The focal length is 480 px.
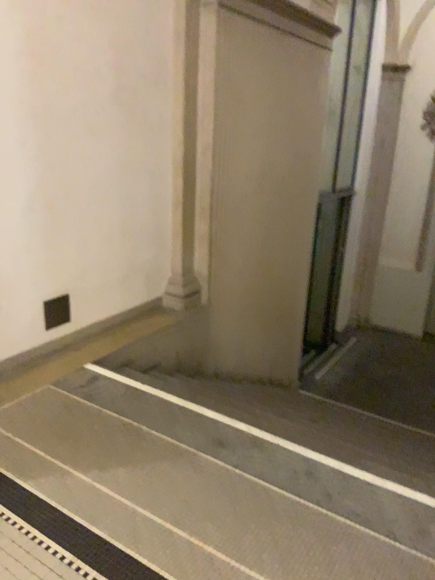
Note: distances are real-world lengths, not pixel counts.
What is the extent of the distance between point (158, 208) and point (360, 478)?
2.58 meters

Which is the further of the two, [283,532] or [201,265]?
[201,265]

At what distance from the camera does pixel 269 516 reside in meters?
1.98

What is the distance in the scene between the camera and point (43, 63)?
9.17 ft

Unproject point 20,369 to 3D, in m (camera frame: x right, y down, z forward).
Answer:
(-1.27, 0.52, 3.10)

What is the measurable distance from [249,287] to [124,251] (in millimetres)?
1612

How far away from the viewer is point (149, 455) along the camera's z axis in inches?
91.3

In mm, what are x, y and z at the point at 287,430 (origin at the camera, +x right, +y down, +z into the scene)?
(415, 850, 2900)

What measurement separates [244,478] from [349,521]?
0.47 meters

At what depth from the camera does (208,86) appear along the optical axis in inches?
148

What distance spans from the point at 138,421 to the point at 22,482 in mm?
648

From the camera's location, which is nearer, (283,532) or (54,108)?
(283,532)

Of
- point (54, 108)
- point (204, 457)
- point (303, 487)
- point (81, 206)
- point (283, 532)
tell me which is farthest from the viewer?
point (81, 206)

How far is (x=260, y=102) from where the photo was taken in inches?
174

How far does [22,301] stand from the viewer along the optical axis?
9.89ft

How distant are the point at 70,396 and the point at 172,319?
137cm

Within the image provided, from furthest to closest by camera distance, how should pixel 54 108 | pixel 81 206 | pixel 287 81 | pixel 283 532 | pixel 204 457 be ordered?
pixel 287 81 > pixel 81 206 > pixel 54 108 > pixel 204 457 > pixel 283 532

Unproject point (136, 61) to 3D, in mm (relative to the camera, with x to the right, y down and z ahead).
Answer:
(-580, -1596, 3408)

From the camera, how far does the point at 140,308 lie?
4055mm

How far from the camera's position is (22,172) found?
2822mm

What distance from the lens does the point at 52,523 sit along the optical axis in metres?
1.90

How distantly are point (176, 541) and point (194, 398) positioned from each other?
116cm
